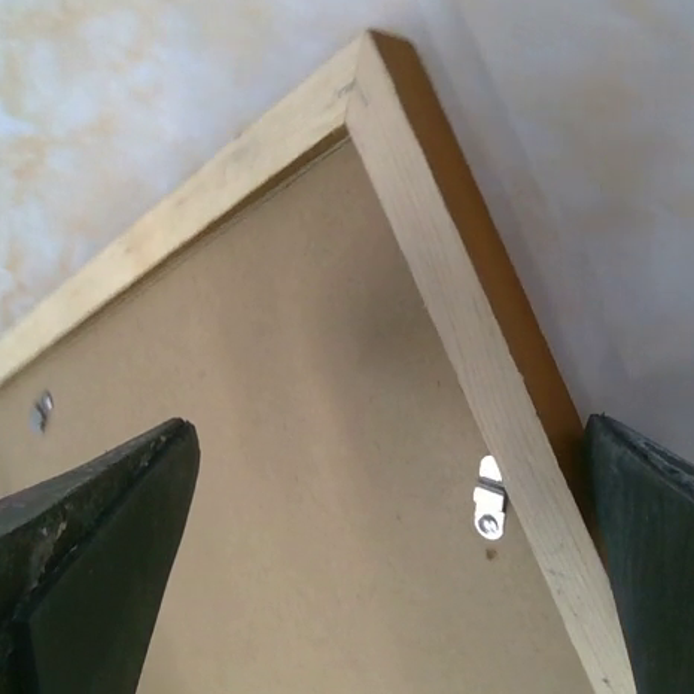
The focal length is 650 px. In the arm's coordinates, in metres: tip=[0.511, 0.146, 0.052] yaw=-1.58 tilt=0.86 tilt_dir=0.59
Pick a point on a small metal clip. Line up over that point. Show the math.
Small metal clip: pixel (490, 492)
Going straight down, the gripper lands at: (439, 404)
Error right in the picture ≈ 0.015 m
Error up in the picture ≈ -0.021 m
Picture right, in the arm's axes = (cos(yaw), sin(yaw)) = (cos(-1.58), sin(-1.58)) = (-0.009, -1.000)
Picture up, in the arm's axes = (-sin(yaw), cos(yaw)) = (1.000, -0.009)
Move = error right × picture right + error up × picture up = 0.015 × (-0.009, -1.000) + (-0.021) × (1.000, -0.009) = (-0.021, -0.015) m
New position = tip + move = (0.511, 0.146) + (-0.021, -0.015) = (0.490, 0.131) m
Length of the move = √((-0.021)² + (-0.015)²) = 0.026 m
Lined up before moving (within 0.02 m)? 0.026 ≥ 0.02, so no
